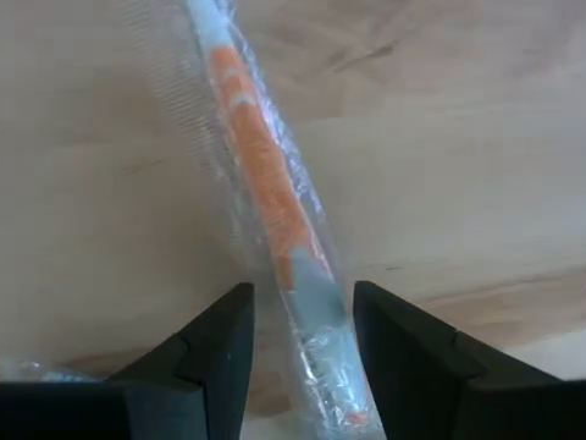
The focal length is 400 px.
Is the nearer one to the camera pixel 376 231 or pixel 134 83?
pixel 134 83

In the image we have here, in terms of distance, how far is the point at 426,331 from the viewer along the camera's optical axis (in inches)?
2.98

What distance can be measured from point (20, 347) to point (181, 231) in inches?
1.89

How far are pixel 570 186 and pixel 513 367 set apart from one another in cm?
9.3

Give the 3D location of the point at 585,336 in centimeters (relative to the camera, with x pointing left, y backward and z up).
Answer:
(-11.0, -15.3, -4.4)

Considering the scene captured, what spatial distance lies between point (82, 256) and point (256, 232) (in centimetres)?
4.2

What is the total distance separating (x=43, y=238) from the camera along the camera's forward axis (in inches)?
3.42

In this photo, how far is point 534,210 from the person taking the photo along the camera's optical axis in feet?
0.42

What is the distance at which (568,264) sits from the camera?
0.14 metres

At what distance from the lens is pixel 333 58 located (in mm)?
97

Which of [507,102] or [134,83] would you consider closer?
[134,83]

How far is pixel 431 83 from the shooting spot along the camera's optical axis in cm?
10.7

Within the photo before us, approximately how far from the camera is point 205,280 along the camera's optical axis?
0.10 metres

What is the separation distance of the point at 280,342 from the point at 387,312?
0.04 meters

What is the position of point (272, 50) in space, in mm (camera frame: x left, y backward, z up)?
(5, -93, 40)

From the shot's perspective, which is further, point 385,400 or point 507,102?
point 507,102

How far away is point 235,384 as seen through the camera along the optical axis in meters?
0.08

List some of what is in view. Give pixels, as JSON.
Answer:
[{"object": "clear crinkled wrapper", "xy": [266, 183]}]
